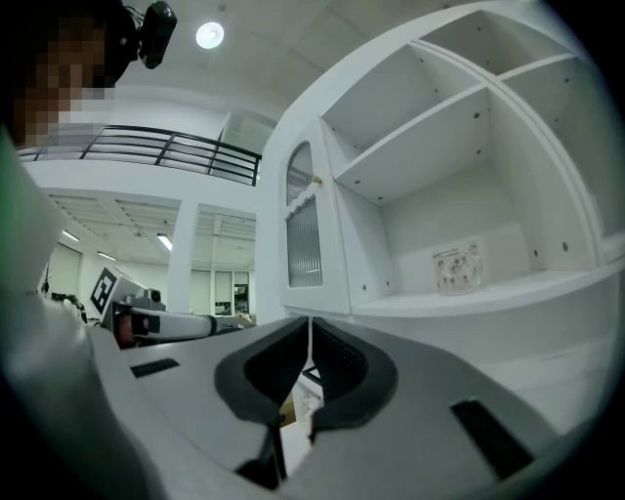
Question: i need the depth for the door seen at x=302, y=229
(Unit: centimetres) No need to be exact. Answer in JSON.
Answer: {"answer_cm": 45}

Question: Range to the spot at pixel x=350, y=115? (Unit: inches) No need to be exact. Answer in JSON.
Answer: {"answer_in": 17}

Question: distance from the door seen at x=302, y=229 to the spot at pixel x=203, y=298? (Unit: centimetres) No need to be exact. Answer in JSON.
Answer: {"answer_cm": 650}

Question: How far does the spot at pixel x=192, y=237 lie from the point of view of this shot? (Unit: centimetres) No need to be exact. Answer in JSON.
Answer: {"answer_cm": 145}

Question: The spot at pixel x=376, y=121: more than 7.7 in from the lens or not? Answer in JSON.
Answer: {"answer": true}

